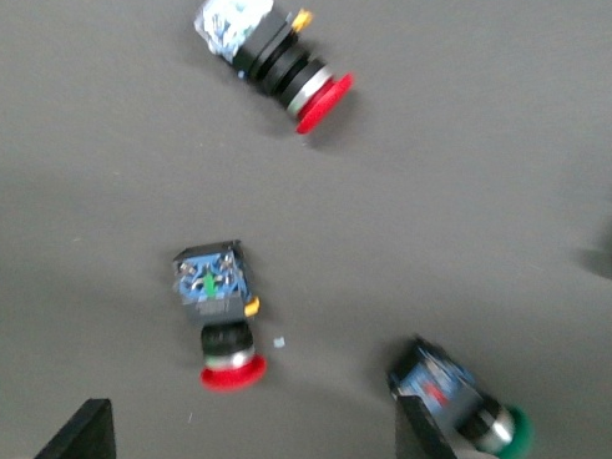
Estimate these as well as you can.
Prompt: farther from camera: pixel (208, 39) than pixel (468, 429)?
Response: no

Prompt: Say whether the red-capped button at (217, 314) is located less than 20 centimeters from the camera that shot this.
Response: no

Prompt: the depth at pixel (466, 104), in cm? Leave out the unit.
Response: 26.6

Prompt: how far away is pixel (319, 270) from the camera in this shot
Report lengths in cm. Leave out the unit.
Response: 28.5

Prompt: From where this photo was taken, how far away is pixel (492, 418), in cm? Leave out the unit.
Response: 27.6

